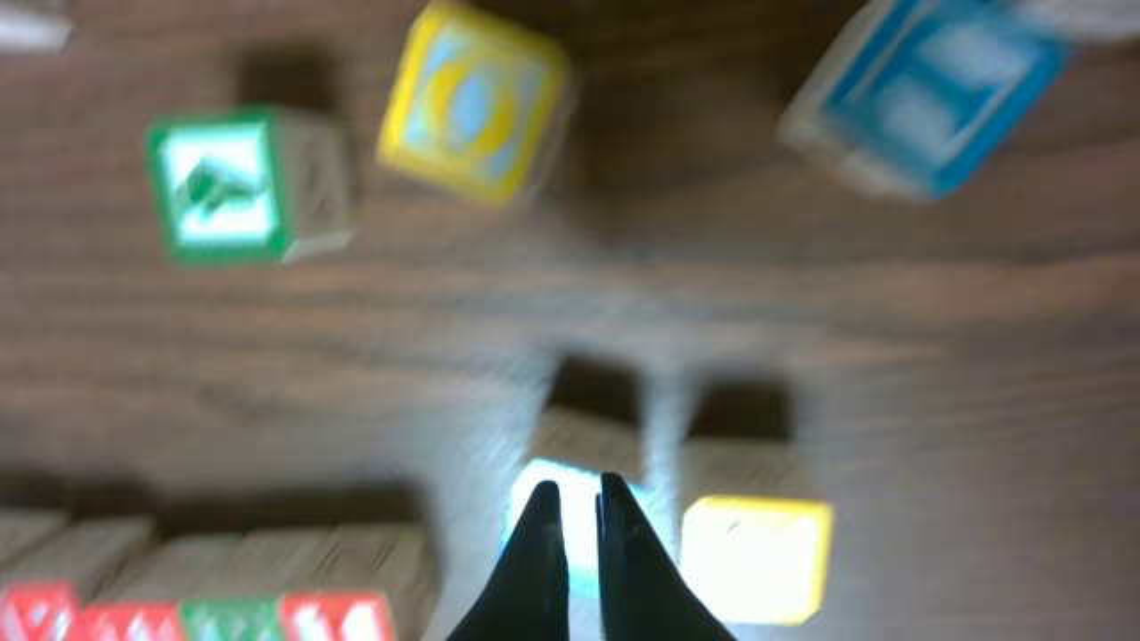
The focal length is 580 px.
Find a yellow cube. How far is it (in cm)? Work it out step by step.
Position in the image: (754, 540)
Edges: (680, 555), (824, 565)
Size in pixels = sqrt((824 - 680)^2 + (565 - 555)^2) = 144 px
Real size ≈ 3.2 cm
Distance = focal length * real size / size in pixels = 580 * 3.2 / 144 = 12.9 cm
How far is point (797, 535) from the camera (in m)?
0.128
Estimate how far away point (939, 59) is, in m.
0.102
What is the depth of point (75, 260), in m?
0.166
